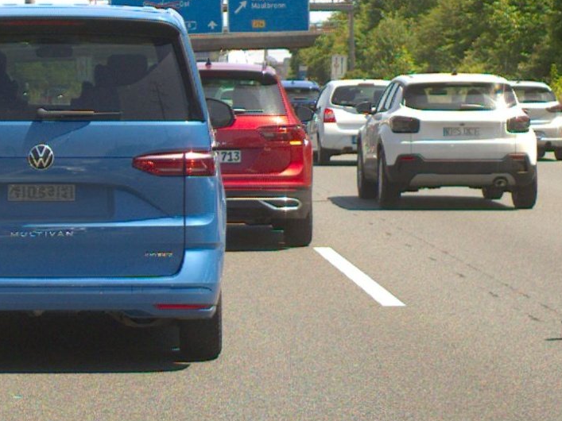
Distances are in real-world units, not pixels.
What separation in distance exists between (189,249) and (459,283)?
6540mm

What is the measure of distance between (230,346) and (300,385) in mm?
910

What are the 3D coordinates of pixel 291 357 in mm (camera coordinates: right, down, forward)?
(54, 797, 14911)

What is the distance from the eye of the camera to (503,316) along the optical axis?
1720cm

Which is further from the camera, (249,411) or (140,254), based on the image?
(140,254)

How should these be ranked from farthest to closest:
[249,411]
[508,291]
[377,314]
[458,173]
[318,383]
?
[458,173]
[508,291]
[377,314]
[318,383]
[249,411]

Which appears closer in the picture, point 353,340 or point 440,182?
point 353,340

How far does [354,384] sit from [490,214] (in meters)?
16.0

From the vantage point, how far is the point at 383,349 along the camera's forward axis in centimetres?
1530

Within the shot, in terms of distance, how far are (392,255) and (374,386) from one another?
32.1ft

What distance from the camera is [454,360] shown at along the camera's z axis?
14.5 m

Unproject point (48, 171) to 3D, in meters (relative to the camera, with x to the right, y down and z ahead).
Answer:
(-1.16, -0.20, 13.62)

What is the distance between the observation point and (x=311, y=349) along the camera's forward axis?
15493 millimetres

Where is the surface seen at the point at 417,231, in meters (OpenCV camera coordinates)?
(1.32, 0.20, 26.48)

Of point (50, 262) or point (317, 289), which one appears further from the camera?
point (317, 289)

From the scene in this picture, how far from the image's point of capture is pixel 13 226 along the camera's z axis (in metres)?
13.5

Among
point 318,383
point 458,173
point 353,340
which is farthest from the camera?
point 458,173

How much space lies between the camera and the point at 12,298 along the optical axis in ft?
44.3

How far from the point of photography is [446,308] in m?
17.8

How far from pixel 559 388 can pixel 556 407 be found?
853 millimetres

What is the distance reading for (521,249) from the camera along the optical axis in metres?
23.7

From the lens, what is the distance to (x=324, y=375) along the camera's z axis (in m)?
13.9

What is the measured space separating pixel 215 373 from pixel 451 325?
2.98 m
